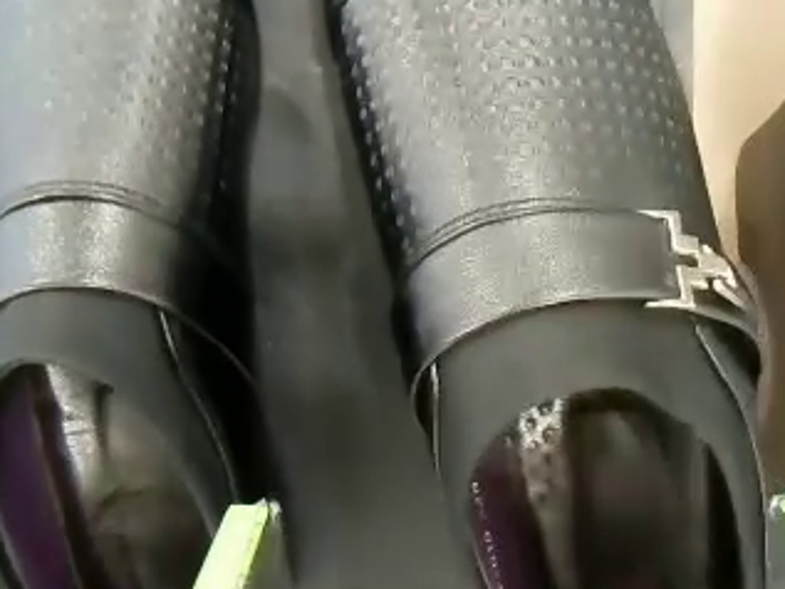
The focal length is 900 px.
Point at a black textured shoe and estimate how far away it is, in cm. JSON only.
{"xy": [580, 327], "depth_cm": 17.1}
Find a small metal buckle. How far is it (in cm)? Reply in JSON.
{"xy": [702, 266], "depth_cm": 19.0}
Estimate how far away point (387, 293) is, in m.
0.264
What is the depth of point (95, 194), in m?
0.180
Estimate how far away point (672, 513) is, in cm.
23.0
